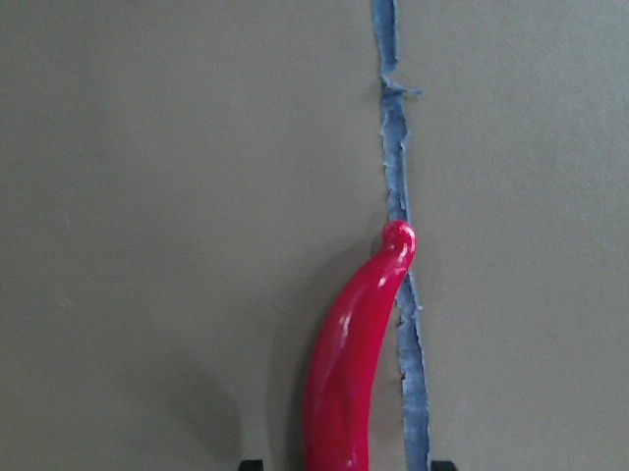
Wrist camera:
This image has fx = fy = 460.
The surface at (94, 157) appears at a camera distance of 147 millimetres.
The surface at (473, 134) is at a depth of 160 millimetres.
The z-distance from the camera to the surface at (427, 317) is 164 millimetres.
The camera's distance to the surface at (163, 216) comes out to 151 millimetres.
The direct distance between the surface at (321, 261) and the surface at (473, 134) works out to 69 millimetres.
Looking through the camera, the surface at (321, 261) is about 158 millimetres away.
